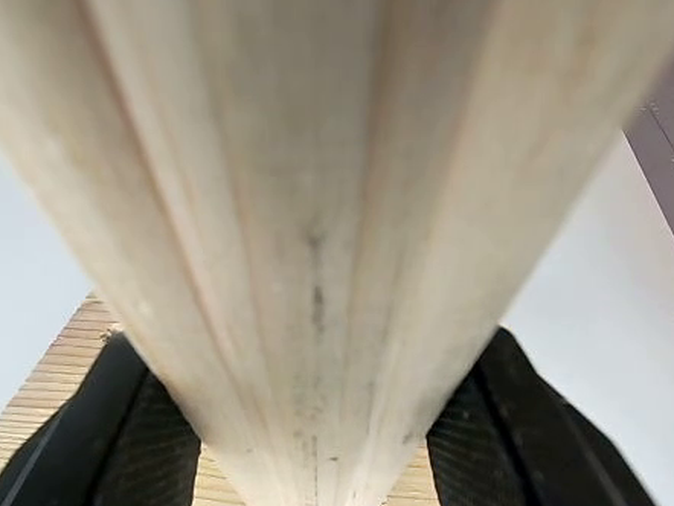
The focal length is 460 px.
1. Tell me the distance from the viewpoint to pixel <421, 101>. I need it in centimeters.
3.7 cm.
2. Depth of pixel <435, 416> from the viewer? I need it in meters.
0.075 m.
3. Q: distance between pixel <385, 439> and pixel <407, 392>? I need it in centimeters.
1.5 cm.
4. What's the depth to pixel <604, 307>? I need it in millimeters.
293 mm.
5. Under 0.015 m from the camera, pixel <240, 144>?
No.
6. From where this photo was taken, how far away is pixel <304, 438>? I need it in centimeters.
7.0 cm.
